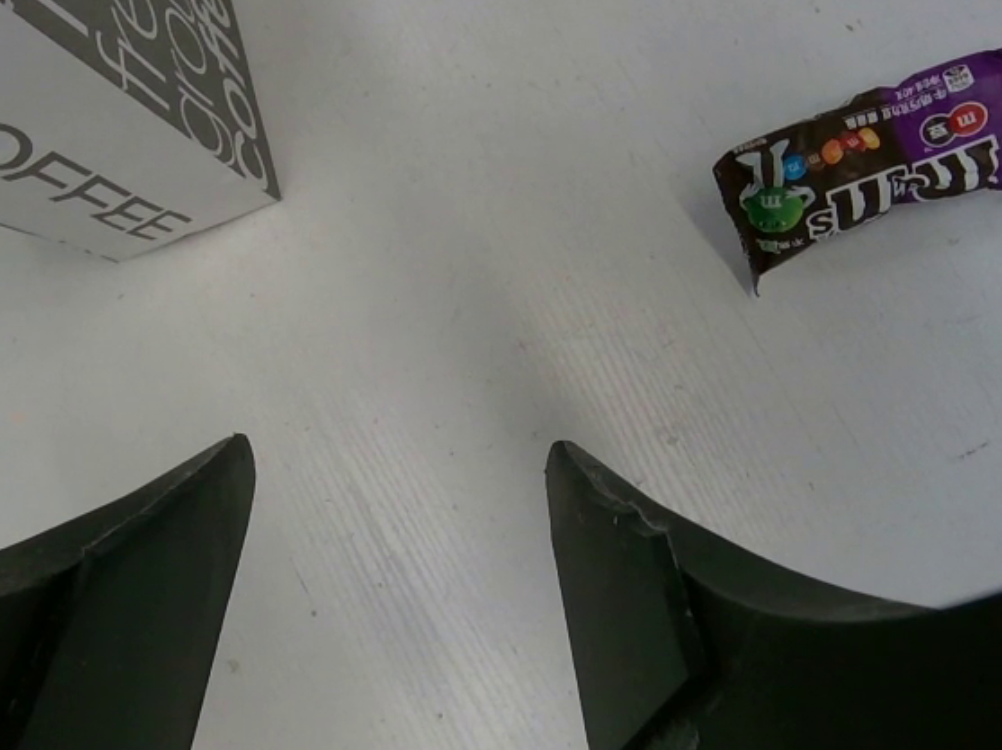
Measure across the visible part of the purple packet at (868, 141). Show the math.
True size: about 4.2 cm
Opposite edges: (852, 99), (892, 203)
Size in the image = sqrt((892 - 852)^2 + (203 - 99)^2) = 111 px
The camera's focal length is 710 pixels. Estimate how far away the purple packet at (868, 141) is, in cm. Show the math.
Distance from the camera = focal length * true size / size in the image = 710 * 4.2 / 111 = 26.9 cm
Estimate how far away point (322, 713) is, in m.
0.33
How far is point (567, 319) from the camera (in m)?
0.31
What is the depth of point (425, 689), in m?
0.32
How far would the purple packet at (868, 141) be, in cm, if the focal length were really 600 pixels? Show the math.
Distance from the camera = focal length * true size / size in the image = 600 * 4.2 / 111 = 22.7 cm
